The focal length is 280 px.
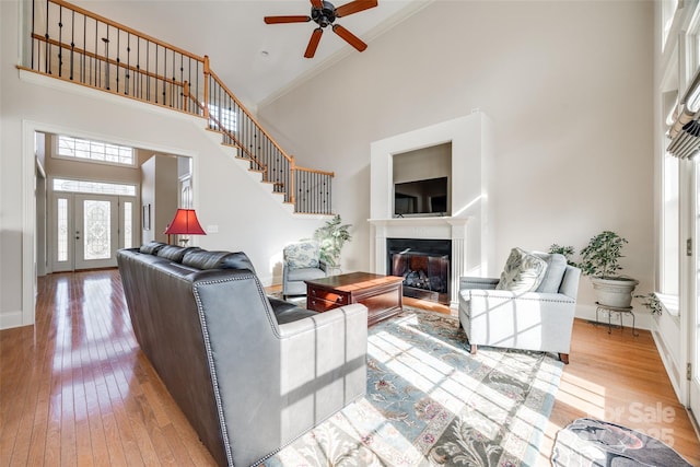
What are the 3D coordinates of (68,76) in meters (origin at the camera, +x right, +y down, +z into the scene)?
(-6.55, -3.66, 6.45)

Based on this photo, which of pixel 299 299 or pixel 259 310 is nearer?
pixel 259 310

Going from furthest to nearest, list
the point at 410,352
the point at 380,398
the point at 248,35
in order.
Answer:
the point at 248,35
the point at 410,352
the point at 380,398

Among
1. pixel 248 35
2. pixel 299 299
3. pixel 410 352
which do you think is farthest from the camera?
pixel 248 35

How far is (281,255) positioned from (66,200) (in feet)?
20.9

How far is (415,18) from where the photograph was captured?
16.1 ft

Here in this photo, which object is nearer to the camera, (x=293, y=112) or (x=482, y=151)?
(x=482, y=151)

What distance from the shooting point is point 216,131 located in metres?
4.76

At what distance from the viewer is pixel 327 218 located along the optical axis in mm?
6227

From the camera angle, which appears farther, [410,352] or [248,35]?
[248,35]

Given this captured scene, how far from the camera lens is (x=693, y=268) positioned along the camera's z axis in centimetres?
160

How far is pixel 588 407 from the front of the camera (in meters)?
1.71

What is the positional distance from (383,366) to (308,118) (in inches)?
245

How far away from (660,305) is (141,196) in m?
11.0

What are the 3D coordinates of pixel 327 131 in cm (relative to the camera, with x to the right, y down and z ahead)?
(-52, -234, 639)

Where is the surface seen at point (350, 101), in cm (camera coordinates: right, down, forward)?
(1, -284, 595)

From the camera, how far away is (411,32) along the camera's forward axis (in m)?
4.95

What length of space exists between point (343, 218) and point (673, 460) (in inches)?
204

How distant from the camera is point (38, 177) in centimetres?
601

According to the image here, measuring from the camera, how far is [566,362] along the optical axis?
226cm

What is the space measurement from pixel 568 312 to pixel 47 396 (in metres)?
3.80

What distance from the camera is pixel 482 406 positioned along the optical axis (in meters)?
1.71

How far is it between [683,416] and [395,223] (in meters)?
3.47
